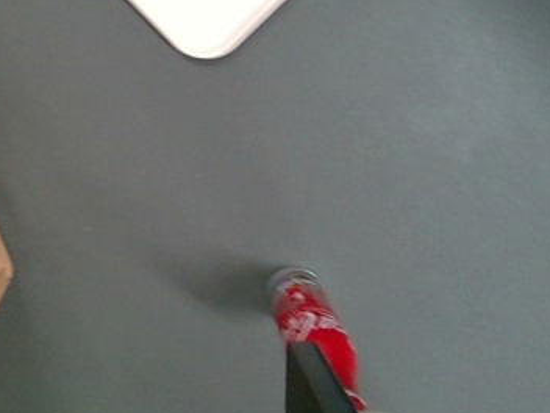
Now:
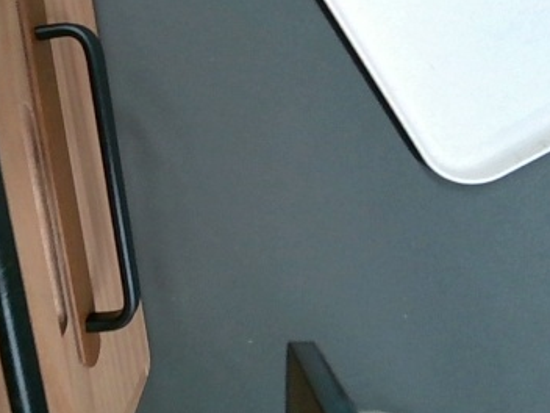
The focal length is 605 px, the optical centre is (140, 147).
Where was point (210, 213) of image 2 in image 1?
[28, 130]
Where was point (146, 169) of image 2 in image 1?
out of view
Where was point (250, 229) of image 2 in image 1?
[63, 135]
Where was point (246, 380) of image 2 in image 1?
[92, 261]
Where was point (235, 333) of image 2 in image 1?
[73, 225]
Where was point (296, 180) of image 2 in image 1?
[87, 87]
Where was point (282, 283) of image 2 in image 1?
[99, 174]
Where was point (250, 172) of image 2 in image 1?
[51, 89]
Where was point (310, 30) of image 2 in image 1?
out of view
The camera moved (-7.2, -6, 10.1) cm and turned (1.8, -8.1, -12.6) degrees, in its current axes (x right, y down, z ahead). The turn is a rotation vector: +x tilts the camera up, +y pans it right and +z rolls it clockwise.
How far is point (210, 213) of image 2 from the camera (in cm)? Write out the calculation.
Match in image 1: (28, 130)
Lens distortion: small
With the camera's turn undone = (28, 130) rotated by (-1.8, 8.1, 12.6) degrees = (118, 135)
Parallax in x = 118 - 210 = -92 px
Pixels from centre = 118 - 140 = -22 px
Depth = (focal length * move right - pixels from centre * move ahead) / parallax = (605 * (-7.2) - (-22) * 10.1) / (-92) = (-4356 - (-222.2)) / (-92) = -4133.8 / (-92) = 44.9 cm
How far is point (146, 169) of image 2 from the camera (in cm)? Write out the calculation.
Match in image 1: out of view, so can't triangulate
Estimated depth ~ 45.3 cm
